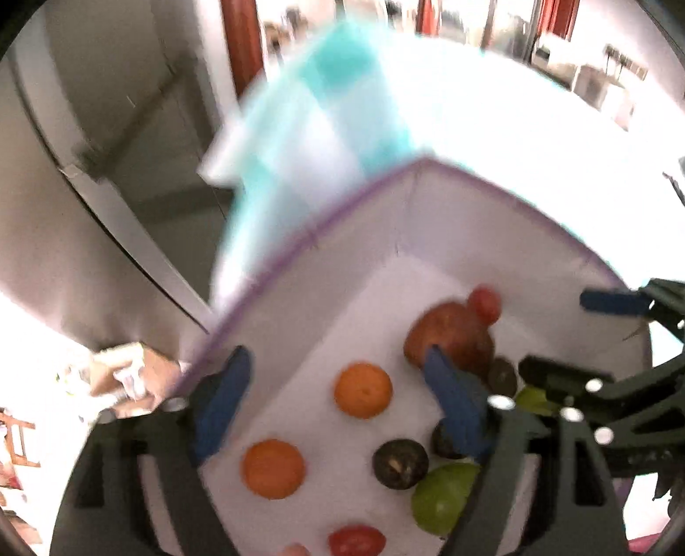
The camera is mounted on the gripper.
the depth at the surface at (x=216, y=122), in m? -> About 0.650 metres.
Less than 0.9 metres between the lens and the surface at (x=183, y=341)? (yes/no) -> Yes.
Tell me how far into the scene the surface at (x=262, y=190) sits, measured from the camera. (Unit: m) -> The depth is 0.149 metres.
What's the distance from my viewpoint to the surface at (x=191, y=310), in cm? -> 47.5 centimetres or so.
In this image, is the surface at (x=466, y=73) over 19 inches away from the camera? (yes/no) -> No.
